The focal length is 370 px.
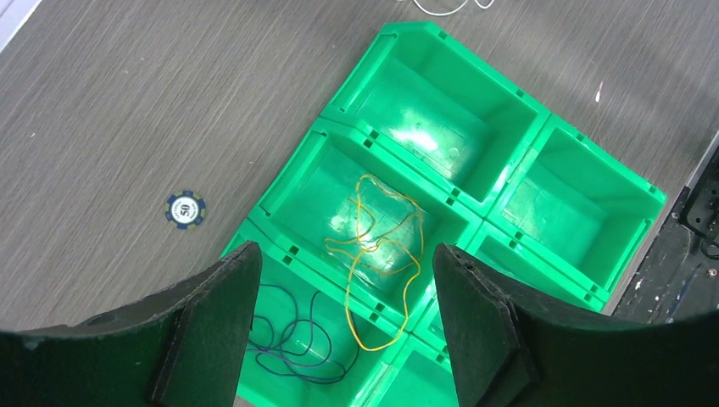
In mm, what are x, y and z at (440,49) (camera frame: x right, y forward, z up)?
(76, 340, 144)

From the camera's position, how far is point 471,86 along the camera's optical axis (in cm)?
36.3

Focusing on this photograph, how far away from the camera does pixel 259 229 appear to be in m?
0.33

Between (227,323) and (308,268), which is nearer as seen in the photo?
(227,323)

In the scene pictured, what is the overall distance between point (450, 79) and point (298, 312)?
28.6 cm

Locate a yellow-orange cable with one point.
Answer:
(370, 247)

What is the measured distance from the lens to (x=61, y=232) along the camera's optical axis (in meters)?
0.36

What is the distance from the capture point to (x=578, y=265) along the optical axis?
41.7 centimetres

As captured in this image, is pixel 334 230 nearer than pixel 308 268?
No

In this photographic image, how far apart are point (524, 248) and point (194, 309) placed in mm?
309

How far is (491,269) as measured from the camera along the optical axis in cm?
11.1

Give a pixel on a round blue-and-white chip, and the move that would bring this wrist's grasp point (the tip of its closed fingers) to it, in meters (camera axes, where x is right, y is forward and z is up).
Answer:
[185,209], offset (-0.176, 0.227, 0.013)

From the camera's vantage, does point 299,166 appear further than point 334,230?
No

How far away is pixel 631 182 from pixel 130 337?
41.5 centimetres

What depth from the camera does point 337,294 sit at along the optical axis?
30.7 centimetres

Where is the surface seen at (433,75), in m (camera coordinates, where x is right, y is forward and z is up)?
(0.078, 0.385, 0.135)

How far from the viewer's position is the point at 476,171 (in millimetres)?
395

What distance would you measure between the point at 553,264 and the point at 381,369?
0.18 meters

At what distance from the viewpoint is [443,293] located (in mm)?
136
